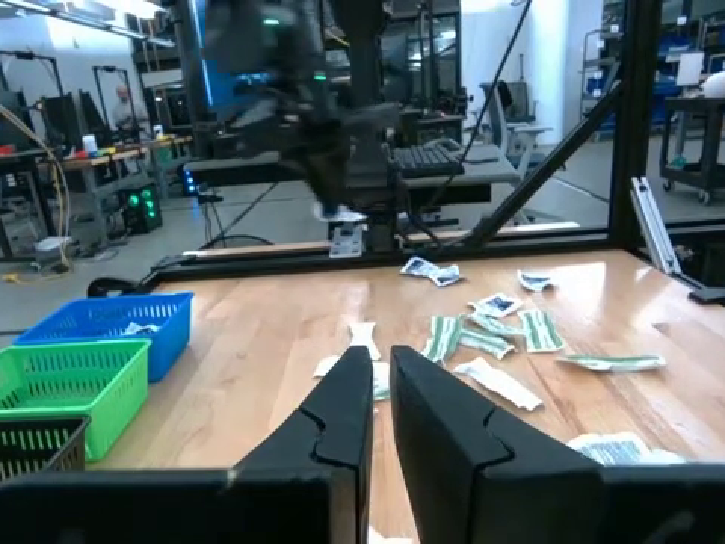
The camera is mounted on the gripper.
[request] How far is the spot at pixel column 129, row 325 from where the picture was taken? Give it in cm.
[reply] 54.9 cm
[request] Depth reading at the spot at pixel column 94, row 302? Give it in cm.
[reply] 54.8 cm
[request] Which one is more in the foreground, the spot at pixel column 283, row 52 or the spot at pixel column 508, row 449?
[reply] The spot at pixel column 508, row 449
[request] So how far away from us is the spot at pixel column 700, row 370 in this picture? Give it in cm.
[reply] 43.1 cm
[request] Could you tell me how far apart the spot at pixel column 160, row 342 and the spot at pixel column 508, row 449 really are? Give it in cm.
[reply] 46.0 cm
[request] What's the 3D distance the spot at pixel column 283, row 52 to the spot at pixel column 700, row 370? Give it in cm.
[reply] 45.0 cm
